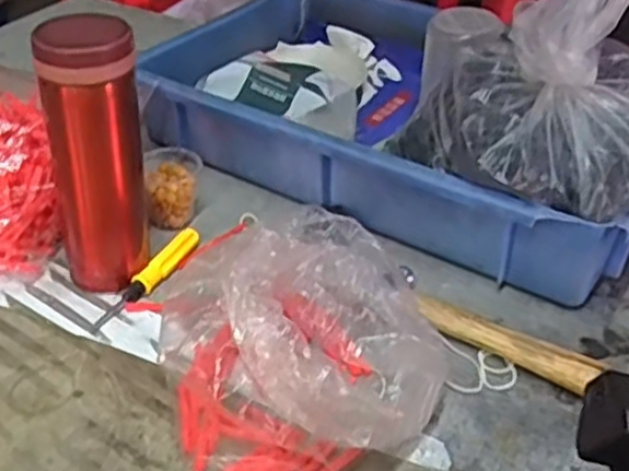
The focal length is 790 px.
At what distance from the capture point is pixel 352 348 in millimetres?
497

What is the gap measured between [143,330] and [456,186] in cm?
23.2

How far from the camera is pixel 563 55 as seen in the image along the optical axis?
1.660 feet

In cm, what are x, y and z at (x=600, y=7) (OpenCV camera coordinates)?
(18.0, -14.4, 50.2)

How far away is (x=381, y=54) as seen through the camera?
0.844m

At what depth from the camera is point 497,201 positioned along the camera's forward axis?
1.706 feet

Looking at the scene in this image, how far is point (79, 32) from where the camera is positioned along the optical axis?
0.457 m

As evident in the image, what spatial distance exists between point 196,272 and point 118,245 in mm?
106

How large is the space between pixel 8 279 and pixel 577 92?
0.412 metres

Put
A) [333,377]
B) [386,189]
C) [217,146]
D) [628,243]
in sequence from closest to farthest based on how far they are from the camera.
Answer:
[333,377] < [628,243] < [386,189] < [217,146]

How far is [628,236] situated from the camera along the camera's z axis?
505mm

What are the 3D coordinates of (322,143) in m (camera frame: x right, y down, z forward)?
(0.006, -0.068, 0.582)

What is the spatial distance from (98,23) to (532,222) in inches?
11.75

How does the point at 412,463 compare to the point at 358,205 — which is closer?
the point at 412,463

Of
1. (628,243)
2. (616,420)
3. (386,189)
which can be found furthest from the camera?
(386,189)

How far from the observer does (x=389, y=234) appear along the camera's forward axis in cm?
61.0

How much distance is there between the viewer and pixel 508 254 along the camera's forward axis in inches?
21.62

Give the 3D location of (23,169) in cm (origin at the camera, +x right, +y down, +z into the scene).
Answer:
(-21.2, -4.8, 56.3)

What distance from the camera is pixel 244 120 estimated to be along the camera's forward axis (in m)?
0.624

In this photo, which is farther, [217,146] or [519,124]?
[217,146]

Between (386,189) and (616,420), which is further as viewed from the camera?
(386,189)

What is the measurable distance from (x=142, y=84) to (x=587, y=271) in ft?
1.253

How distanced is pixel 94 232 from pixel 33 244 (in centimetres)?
6.9
